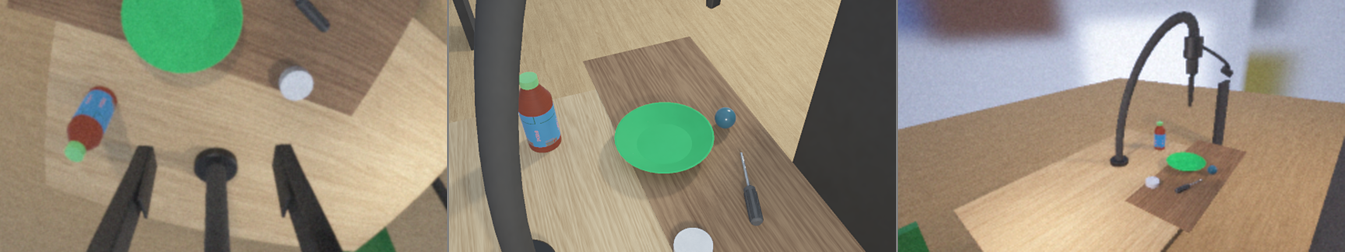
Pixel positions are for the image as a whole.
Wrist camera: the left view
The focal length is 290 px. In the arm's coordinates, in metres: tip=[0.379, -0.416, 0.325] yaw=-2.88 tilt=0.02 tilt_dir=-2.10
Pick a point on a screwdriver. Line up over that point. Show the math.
Screwdriver: at (305, 7)
Spot straight below the gripper: (211, 9)
Error right in the picture ≈ 0.137 m
Error up in the picture ≈ 0.011 m
Picture right, in the arm's axes = (cos(yaw), sin(yaw)) = (cos(-2.88), sin(-2.88)) = (-0.966, -0.259)
Picture up, in the arm's axes = (-sin(yaw), cos(yaw)) = (0.259, -0.966)
Move = error right × picture right + error up × picture up = 0.137 × (-0.966, -0.259) + 0.011 × (0.259, -0.966) = (-0.129, -0.046) m
New position = tip + move = (0.379, -0.416) + (-0.129, -0.046) = (0.250, -0.462) m
Distance to move = √((-0.129)² + (-0.046)²) = 0.137 m
Already lined up (within 0.02 m)? 0.137 ≥ 0.02, so no
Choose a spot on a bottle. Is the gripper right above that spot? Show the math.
Bottle: at (90, 122)
Spot straight below the gripper: (211, 9)
Error right in the picture ≈ -0.185 m
Error up in the picture ≈ -0.134 m
Picture right, in the arm's axes = (cos(yaw), sin(yaw)) = (cos(-2.88), sin(-2.88)) = (-0.966, -0.259)
Picture up, in the arm's axes = (-sin(yaw), cos(yaw)) = (0.259, -0.966)
Move = error right × picture right + error up × picture up = -0.185 × (-0.966, -0.259) + (-0.134) × (0.259, -0.966) = (0.144, 0.177) m
New position = tip + move = (0.379, -0.416) + (0.144, 0.177) = (0.523, -0.239) m
Distance to move = √(0.144² + 0.177²) = 0.228 m
Lined up (within 0.02 m)? 0.228 ≥ 0.02, so no
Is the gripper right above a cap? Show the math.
Cap: at (295, 83)
Spot straight below the gripper: (211, 9)
Error right in the picture ≈ 0.137 m
Error up in the picture ≈ -0.120 m
Picture right, in the arm's axes = (cos(yaw), sin(yaw)) = (cos(-2.88), sin(-2.88)) = (-0.966, -0.259)
Picture up, in the arm's axes = (-sin(yaw), cos(yaw)) = (0.259, -0.966)
Move = error right × picture right + error up × picture up = 0.137 × (-0.966, -0.259) + (-0.120) × (0.259, -0.966) = (-0.163, 0.080) m
New position = tip + move = (0.379, -0.416) + (-0.163, 0.080) = (0.216, -0.336) m
Distance to move = √((-0.163)² + 0.080²) = 0.182 m
Lined up (within 0.02 m)? 0.182 ≥ 0.02, so no
